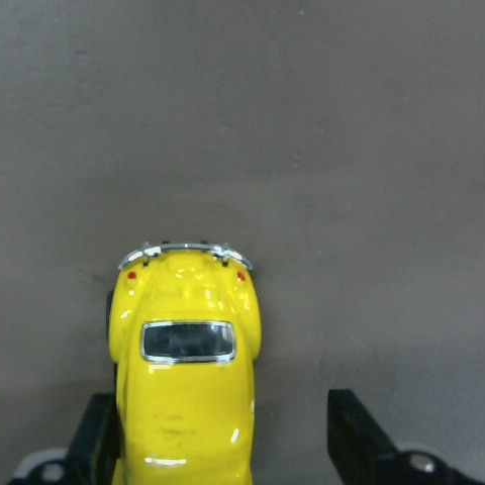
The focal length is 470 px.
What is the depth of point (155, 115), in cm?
14.6
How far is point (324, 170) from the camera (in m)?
0.152
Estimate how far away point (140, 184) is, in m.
0.150
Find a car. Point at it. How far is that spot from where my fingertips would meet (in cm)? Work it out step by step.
Where the fingertips would meet: pixel (221, 415), depth ~ 16.0 cm
Car: pixel (185, 384), depth ~ 12.4 cm
Ahead = object depth - fingertip depth = 12.4 - 16.0 = -3.6 cm
Right of the fingertips ~ -1.2 cm
Down from the fingertips ~ -2.2 cm
Straight-line distance = sqrt(ahead**2 + right**2 + down**2) = sqrt((-3.6)**2 + (-1.2)**2 + (-2.2)**2) = 4.4 cm
